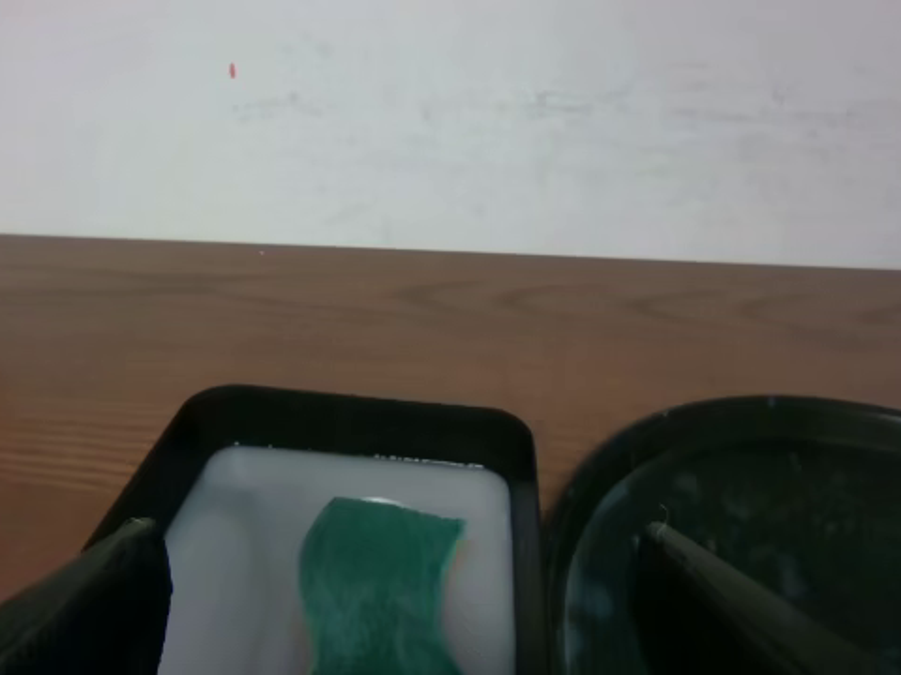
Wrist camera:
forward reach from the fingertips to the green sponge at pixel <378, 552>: 0.117 m.
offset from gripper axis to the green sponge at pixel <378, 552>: Left by 0.009 m / down by 0.119 m.
